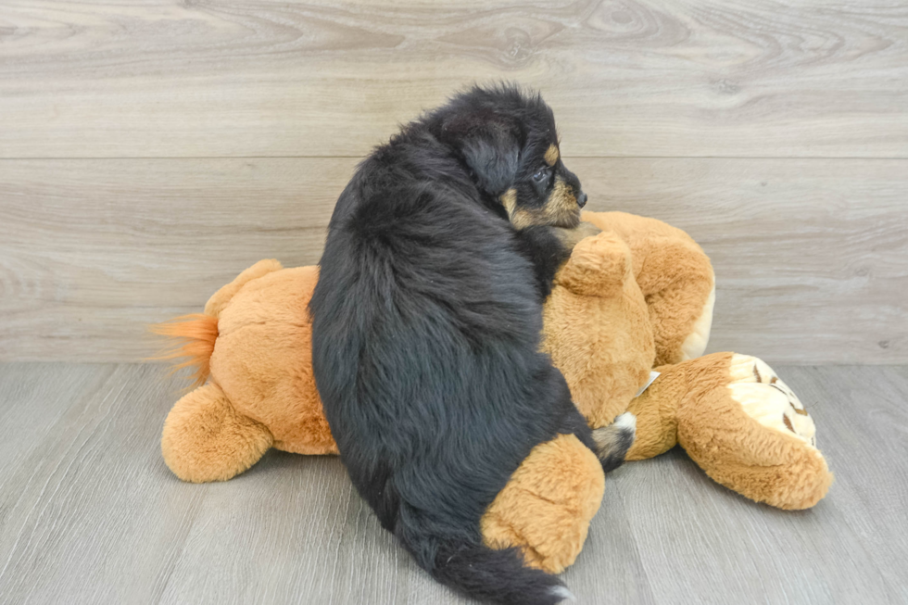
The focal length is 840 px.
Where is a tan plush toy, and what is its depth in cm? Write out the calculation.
Position in the image: (584, 337)
Opposite edges: (171, 356), (792, 393)
Size in the image = √((792 - 171)² + (393 - 356)²) = 622 px
True size ≈ 44.0 cm
Depth = focal length × true size / size in the image = 840 × 44.0 / 622 = 59.4 cm
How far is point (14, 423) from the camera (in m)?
0.69
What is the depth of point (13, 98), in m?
0.69
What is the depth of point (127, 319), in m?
0.77
